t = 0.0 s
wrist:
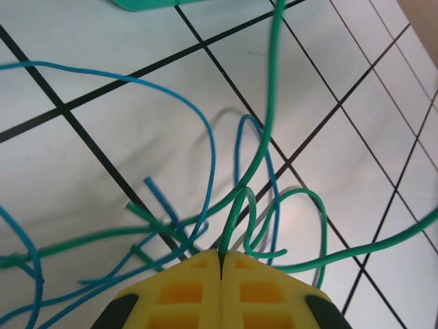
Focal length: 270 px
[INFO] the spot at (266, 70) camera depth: 20.6 cm
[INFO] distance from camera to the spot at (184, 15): 17.7 cm
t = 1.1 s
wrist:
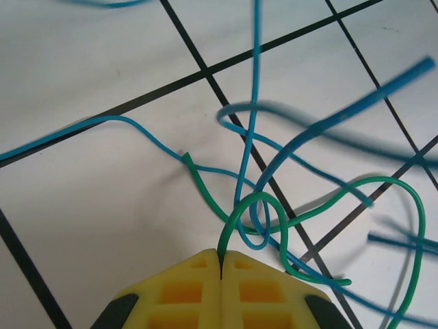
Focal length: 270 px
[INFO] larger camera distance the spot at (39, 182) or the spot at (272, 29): The spot at (272, 29)
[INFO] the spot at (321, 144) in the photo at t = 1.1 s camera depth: 14.3 cm
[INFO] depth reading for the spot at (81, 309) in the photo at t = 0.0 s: 10.8 cm
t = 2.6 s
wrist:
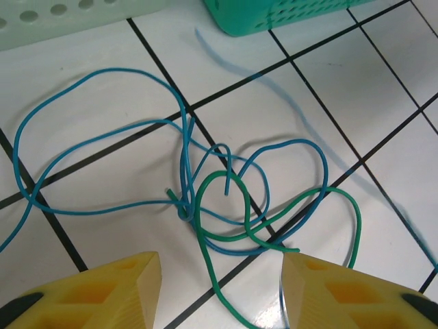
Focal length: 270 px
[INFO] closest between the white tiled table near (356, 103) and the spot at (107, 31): The spot at (107, 31)
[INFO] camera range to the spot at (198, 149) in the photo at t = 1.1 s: 12.0 cm
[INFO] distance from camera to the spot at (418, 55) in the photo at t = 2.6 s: 27.5 cm
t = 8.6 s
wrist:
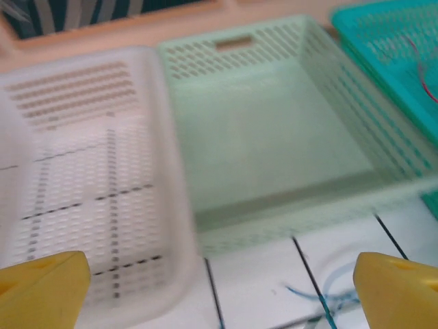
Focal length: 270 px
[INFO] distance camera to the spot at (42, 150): 41.4 cm
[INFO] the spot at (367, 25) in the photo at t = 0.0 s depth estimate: 32.8 cm
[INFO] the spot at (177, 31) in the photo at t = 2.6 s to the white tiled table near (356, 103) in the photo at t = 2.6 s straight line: 15.6 cm
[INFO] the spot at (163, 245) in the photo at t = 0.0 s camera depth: 13.2 cm
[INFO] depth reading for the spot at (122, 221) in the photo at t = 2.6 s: 14.8 cm
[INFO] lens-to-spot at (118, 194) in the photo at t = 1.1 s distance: 10.6 cm
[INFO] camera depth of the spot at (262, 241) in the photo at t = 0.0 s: 16.3 cm
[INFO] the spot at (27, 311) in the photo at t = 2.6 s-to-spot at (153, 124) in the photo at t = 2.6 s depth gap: 11.0 cm
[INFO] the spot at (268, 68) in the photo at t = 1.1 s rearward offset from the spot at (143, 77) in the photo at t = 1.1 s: 2.3 cm
